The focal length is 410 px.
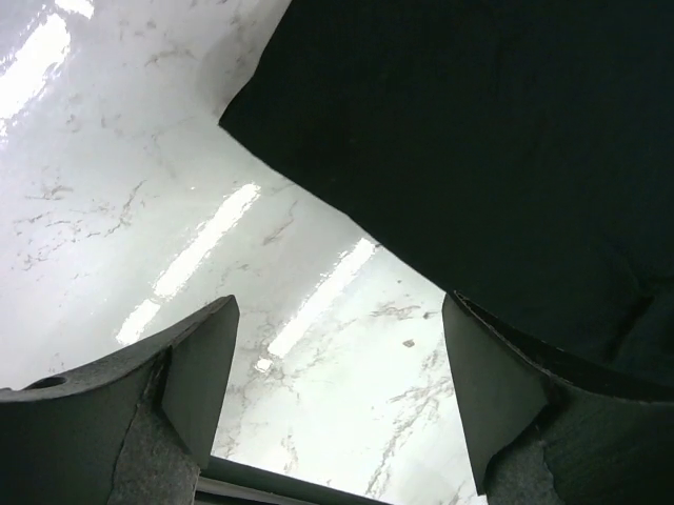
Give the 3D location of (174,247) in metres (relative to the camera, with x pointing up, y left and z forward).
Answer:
(0.003, 0.084, 0.204)

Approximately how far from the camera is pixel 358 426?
1.067ft

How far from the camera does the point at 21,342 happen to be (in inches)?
7.53

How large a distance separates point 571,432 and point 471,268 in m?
0.241

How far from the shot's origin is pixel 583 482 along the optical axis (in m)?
0.066

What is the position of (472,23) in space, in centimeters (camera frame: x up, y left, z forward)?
(12.5, -7.0, 22.1)

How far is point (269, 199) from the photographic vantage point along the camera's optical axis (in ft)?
0.704

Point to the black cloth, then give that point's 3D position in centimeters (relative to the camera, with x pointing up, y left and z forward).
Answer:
(475,138), at (7.2, -8.2, 25.5)

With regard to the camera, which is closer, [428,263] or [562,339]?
[428,263]

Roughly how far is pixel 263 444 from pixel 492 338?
9.40 inches

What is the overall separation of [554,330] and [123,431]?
1.289 ft

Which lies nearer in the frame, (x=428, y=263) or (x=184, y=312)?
(x=184, y=312)

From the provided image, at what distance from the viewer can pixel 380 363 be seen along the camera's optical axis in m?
0.305

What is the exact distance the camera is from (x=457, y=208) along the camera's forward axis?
27.1 cm

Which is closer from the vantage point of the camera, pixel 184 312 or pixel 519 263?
pixel 184 312

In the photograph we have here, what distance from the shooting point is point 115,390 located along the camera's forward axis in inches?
2.78

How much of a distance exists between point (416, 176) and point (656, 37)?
0.209 metres

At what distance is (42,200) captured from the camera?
17.1cm
